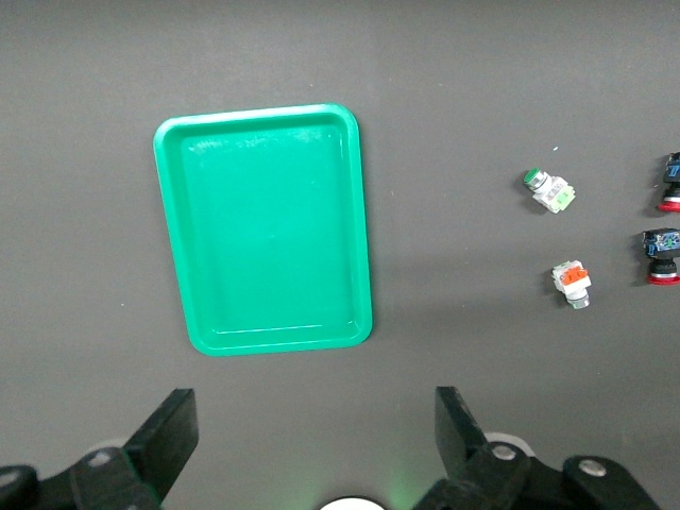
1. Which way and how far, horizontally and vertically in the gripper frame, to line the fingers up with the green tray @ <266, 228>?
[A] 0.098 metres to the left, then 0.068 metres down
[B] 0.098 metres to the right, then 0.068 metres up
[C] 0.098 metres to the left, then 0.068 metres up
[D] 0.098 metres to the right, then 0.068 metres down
[C] 0.098 metres to the left, then 0.068 metres up
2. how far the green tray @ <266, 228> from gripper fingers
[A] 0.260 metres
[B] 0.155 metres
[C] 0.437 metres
[C] 0.437 metres
